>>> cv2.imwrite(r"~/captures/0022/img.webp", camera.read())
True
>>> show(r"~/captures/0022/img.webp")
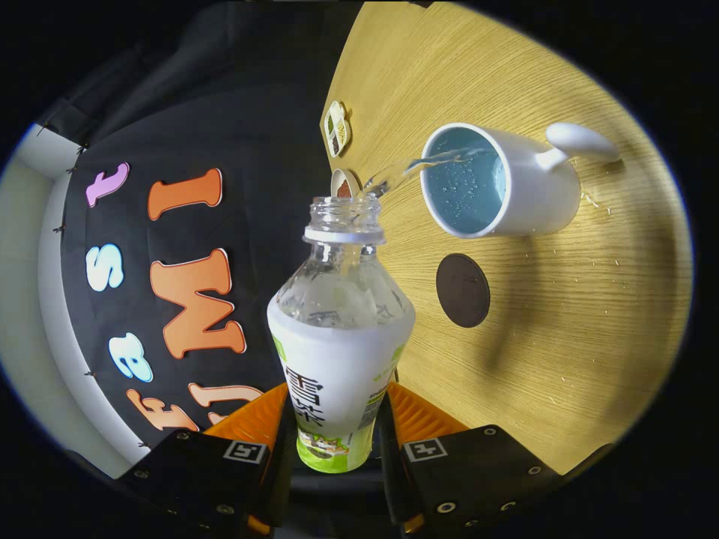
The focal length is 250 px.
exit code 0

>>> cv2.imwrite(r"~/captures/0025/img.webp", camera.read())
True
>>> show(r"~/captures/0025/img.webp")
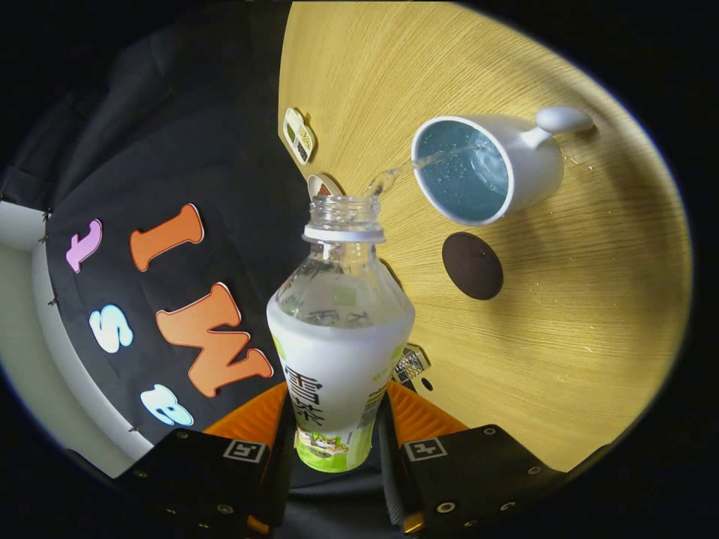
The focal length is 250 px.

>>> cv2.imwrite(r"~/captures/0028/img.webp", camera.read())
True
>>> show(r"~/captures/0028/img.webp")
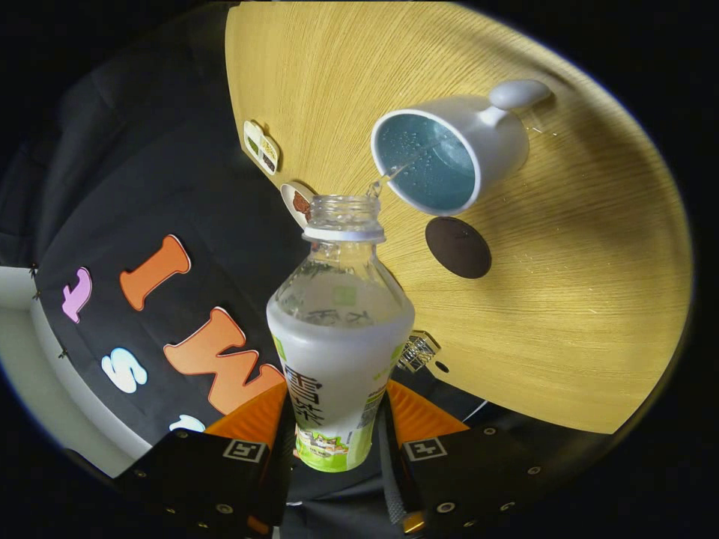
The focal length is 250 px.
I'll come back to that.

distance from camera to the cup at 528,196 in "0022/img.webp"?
About 126 mm
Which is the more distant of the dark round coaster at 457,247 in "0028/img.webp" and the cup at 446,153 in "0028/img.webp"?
The dark round coaster
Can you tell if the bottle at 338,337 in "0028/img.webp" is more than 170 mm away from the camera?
No
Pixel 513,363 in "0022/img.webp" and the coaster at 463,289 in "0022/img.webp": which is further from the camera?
The coaster at 463,289 in "0022/img.webp"
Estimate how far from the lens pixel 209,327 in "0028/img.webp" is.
About 636 mm
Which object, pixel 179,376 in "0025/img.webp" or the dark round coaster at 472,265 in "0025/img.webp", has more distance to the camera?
Pixel 179,376 in "0025/img.webp"
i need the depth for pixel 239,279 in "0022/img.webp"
About 679 mm
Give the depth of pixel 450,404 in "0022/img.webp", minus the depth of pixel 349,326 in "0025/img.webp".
284 mm
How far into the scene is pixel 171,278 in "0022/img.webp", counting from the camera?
About 623 mm
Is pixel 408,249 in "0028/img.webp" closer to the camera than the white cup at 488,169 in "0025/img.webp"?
No
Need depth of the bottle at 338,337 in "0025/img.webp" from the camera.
About 75 mm
